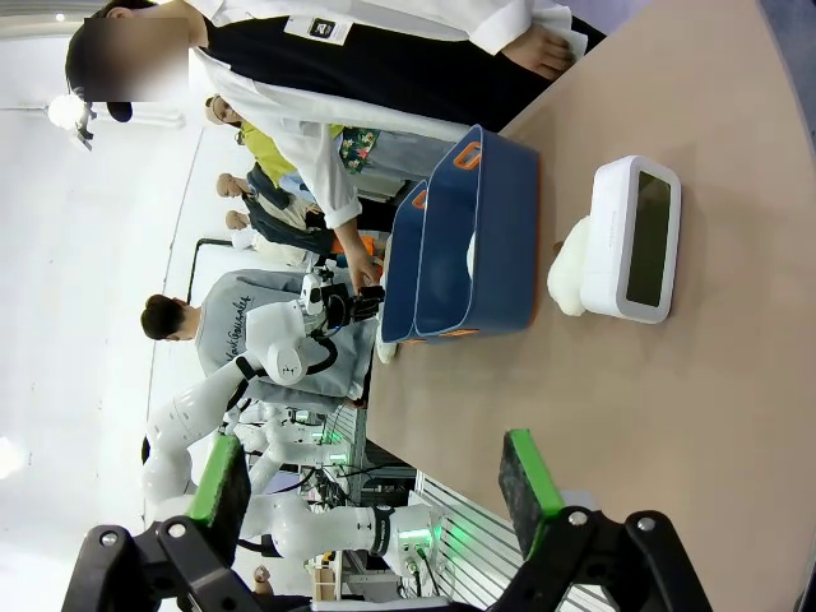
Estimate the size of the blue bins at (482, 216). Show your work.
Actual size ≈ 26.0 cm
Endpoints: (473, 332), (489, 132)
Apparent size = √((489 − 473)² + (332 − 132)²) = 201 px
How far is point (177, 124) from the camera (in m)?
4.72
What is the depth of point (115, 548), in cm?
7.8
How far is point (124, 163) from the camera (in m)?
4.47
